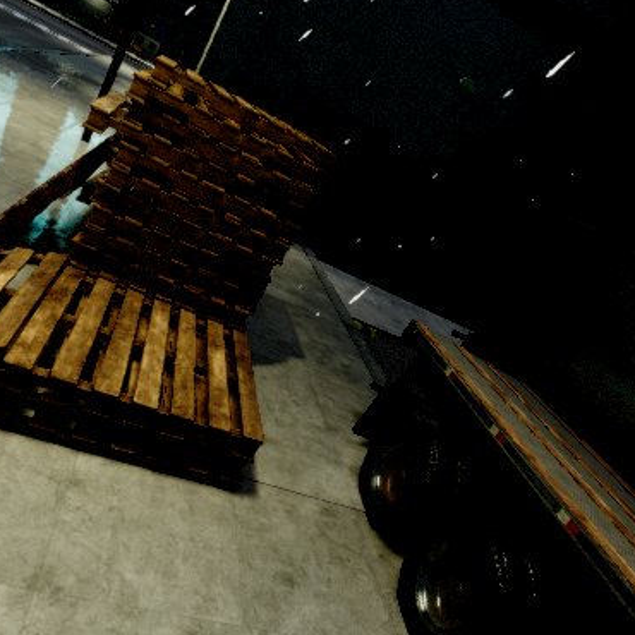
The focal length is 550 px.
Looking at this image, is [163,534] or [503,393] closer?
[163,534]

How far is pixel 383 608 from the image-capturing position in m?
4.31

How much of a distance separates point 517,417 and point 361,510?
178 centimetres

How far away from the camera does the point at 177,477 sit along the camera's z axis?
445 centimetres

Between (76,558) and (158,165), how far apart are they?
11.5ft

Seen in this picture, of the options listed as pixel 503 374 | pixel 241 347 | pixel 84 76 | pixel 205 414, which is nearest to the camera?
pixel 205 414

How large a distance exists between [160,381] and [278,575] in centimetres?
172

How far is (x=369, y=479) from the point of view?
5.47 m

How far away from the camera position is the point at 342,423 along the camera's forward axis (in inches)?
262

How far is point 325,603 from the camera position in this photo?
160 inches

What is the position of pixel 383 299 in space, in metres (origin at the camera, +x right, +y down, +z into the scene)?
(1.76, -0.50, 14.44)

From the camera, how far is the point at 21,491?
3636mm

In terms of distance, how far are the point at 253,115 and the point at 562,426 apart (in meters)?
4.91

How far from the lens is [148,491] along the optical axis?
164 inches

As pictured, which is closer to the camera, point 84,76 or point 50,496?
point 50,496

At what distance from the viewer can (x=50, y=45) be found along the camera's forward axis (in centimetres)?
2958

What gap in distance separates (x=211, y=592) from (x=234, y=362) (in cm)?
255

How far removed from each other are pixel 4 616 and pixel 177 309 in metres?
3.47

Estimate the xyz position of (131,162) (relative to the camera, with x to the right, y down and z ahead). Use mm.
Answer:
(-1789, -1505, 5287)

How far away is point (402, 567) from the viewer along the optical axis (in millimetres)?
4564

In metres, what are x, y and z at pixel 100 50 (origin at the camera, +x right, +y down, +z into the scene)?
(-17.70, -21.87, 44.46)

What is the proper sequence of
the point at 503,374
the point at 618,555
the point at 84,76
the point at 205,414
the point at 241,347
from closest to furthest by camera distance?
the point at 618,555
the point at 205,414
the point at 241,347
the point at 503,374
the point at 84,76

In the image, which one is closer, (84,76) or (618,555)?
(618,555)
